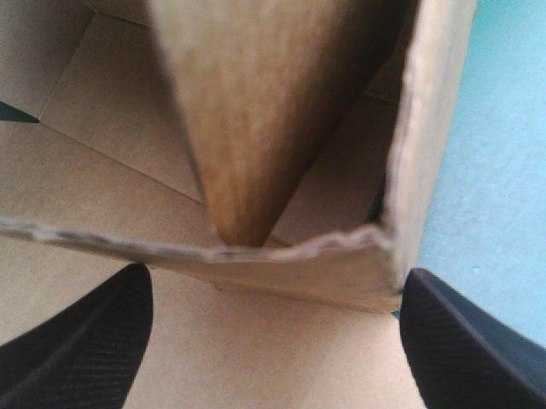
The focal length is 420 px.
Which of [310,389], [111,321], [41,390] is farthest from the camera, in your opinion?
[310,389]

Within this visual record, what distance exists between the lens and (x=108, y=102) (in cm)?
31.1

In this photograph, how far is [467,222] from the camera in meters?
0.226

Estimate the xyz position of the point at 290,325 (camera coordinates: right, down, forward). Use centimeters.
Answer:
(1.0, 7.3, 21.9)

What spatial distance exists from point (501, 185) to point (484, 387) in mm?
179

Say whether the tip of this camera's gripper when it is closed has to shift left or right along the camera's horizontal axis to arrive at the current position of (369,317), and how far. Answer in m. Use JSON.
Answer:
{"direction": "right", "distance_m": 0.048}

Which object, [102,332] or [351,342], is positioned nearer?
[102,332]

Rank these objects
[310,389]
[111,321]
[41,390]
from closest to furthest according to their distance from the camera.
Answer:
1. [41,390]
2. [111,321]
3. [310,389]

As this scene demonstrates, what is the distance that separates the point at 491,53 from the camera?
0.269m

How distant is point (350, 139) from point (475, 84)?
8.5 cm

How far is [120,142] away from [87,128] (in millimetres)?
32

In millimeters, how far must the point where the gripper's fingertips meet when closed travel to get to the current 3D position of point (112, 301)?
46

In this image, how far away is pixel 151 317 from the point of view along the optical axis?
4.84 inches

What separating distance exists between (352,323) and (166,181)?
5.62 inches

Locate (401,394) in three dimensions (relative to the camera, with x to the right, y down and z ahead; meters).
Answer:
(0.060, 0.097, 0.196)

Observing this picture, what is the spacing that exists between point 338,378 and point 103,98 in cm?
24.7

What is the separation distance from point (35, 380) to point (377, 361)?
0.172 metres

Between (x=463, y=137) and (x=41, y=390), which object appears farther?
(x=463, y=137)

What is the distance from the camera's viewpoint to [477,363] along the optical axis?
0.267 ft

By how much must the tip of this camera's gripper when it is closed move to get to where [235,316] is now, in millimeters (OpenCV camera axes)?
(-21, 38, 103)

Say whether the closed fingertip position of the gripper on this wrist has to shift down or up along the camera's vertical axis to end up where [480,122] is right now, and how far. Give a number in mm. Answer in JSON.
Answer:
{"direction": "up", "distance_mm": 69}

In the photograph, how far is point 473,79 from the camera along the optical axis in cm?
26.4

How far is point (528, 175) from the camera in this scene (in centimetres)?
23.1

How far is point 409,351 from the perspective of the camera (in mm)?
115

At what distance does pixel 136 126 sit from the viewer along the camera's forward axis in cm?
29.7

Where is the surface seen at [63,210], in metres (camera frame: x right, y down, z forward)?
(-0.137, 0.017, 0.279)
